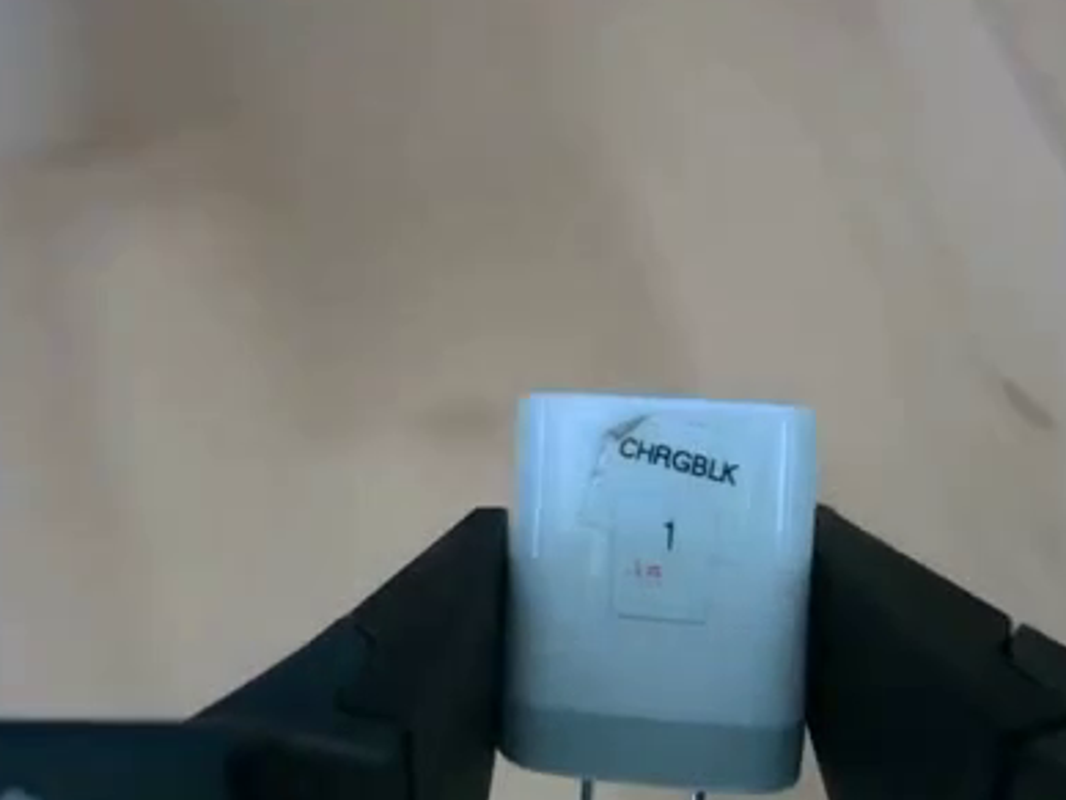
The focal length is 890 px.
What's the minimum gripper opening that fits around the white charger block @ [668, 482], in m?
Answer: 0.029 m
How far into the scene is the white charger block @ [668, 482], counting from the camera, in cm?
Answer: 8.7 cm
